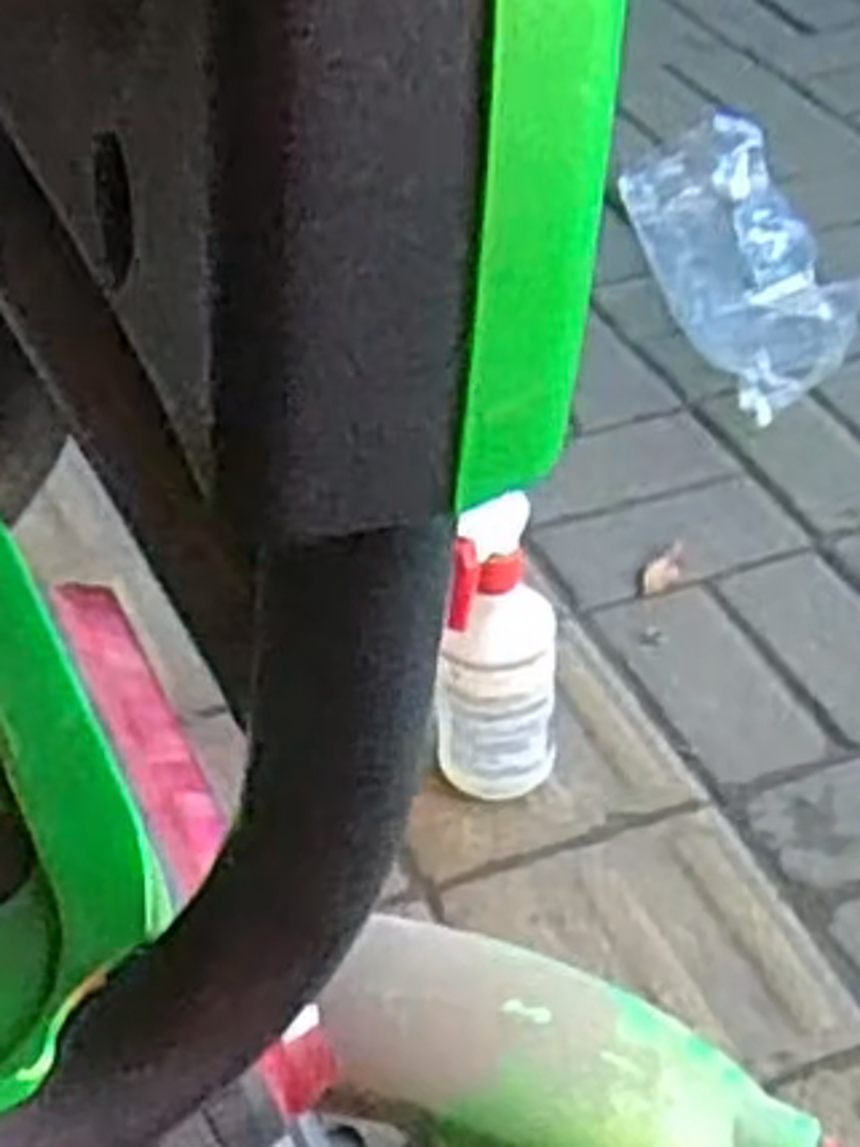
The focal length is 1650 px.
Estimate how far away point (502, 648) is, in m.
0.947
